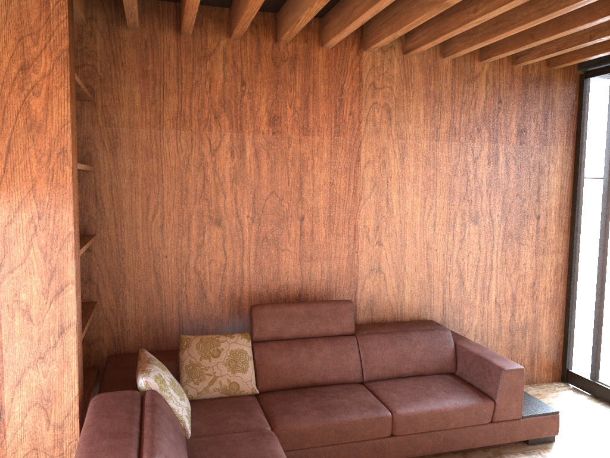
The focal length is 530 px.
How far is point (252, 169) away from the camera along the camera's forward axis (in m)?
3.18

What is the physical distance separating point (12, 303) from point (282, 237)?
5.11 feet

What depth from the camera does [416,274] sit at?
357 centimetres

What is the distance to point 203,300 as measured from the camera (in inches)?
125

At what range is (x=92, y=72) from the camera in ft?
9.43

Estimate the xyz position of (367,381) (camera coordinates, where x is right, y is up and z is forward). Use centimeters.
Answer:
(32, -88, 311)

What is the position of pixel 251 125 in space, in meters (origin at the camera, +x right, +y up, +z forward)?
(-0.37, 0.63, 3.15)

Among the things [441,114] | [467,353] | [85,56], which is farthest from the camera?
[441,114]

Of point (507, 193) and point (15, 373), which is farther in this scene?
point (507, 193)

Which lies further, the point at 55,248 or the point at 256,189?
the point at 256,189

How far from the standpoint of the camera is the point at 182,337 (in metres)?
2.94

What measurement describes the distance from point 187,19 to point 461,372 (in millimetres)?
2544

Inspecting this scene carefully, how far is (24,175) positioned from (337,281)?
1932 mm

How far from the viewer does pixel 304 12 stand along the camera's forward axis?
8.44 ft

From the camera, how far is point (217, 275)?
3177 millimetres

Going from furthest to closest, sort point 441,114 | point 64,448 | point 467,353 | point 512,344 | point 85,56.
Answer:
point 512,344 → point 441,114 → point 467,353 → point 85,56 → point 64,448

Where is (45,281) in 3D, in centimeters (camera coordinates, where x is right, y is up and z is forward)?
(-108, -20, 213)

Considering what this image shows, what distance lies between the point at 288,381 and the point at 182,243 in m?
1.00

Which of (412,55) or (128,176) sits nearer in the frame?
(128,176)

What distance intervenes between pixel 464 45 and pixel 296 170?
4.21 ft

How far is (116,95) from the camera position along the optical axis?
2.92 meters

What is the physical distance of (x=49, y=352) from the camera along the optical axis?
7.11ft

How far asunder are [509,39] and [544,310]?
194cm
